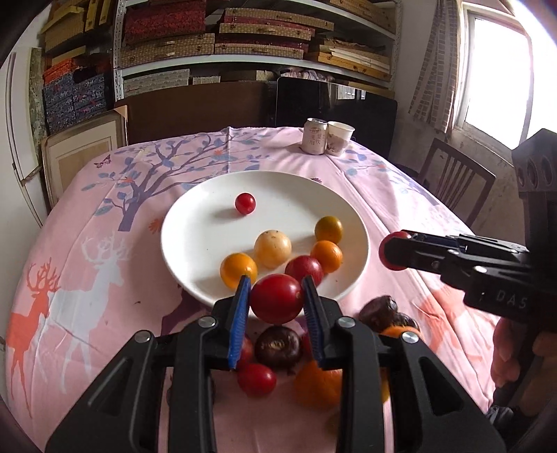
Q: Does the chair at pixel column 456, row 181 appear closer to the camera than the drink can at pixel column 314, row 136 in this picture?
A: No.
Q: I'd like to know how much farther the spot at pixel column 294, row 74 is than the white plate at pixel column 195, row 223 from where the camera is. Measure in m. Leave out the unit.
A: 0.824
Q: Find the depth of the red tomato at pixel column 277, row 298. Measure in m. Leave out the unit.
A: 0.105
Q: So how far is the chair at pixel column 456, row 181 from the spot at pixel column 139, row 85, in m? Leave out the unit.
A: 1.691
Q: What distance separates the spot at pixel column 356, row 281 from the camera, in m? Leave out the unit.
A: 0.200
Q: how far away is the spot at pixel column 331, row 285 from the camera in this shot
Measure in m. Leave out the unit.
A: 0.220
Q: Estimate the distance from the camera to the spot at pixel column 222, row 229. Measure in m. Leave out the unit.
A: 0.281
